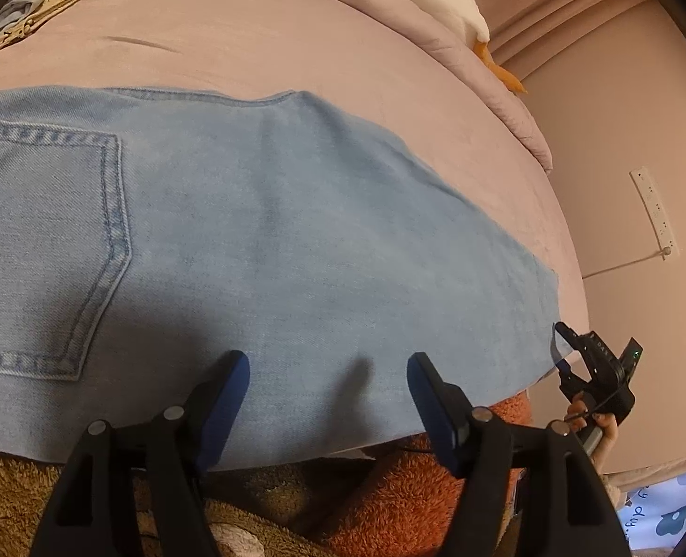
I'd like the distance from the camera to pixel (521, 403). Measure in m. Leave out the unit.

0.28

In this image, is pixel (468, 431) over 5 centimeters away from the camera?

Yes

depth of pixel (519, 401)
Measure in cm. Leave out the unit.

28

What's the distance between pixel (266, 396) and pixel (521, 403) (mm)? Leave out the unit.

317

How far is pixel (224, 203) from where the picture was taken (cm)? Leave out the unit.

12

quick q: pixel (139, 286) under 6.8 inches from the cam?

Yes

